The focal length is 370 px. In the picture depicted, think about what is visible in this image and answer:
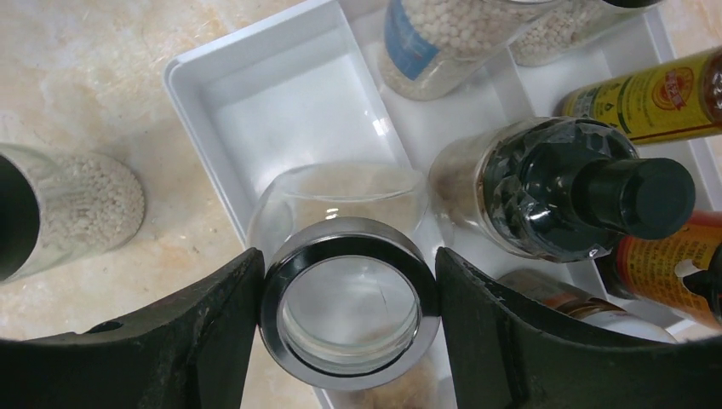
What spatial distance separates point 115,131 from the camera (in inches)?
9.23

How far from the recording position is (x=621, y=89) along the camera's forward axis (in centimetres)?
19.0

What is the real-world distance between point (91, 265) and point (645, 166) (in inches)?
11.71

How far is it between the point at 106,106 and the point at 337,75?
149 mm

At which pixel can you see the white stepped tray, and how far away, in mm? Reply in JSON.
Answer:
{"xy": [282, 94], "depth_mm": 237}

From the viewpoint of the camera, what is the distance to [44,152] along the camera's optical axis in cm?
17.5

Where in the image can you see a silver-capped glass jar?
(345, 290)

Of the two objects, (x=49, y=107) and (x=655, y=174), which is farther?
(x=49, y=107)

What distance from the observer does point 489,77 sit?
0.804 ft

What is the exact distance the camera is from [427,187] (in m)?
0.24

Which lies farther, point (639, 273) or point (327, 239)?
point (639, 273)

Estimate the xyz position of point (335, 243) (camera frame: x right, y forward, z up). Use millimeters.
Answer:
(-9, 127, -12)

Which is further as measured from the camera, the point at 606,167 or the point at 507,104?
the point at 507,104

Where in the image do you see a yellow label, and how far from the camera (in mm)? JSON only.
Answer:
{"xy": [656, 97], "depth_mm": 169}

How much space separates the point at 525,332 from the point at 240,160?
20.7 centimetres

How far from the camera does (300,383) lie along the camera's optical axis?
254mm

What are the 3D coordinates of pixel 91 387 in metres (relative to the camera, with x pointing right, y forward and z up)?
(-0.039, 0.053, -0.026)

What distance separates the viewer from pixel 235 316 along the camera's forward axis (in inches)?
4.41

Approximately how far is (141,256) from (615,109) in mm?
296

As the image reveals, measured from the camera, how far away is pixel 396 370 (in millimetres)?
134
